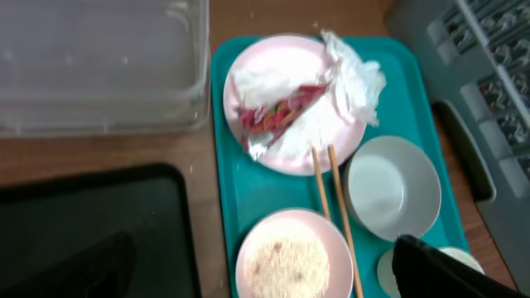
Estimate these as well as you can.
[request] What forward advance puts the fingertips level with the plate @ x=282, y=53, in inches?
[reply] 11.9 in
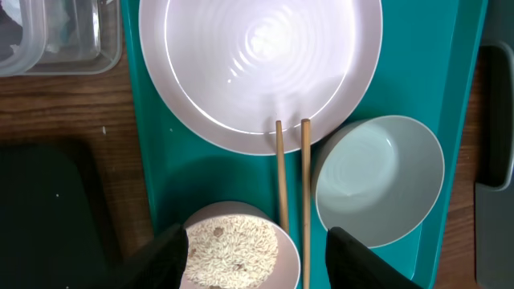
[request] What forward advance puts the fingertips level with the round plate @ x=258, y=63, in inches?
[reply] 6.0 in
